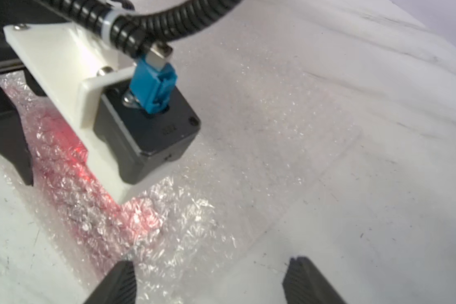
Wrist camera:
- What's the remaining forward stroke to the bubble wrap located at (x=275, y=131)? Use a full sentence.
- Along where the gripper points, the separation between its tips and the bubble wrap located at (x=275, y=131) is 20.3 cm.
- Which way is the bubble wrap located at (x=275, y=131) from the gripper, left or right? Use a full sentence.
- Relative to my fingers, the bubble wrap located at (x=275, y=131) is on my right.
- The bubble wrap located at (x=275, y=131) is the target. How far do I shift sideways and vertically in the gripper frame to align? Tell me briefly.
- Move 7.0 cm right and 6.0 cm down.
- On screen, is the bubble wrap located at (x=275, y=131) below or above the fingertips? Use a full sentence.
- In the photo, the bubble wrap located at (x=275, y=131) is above the fingertips.
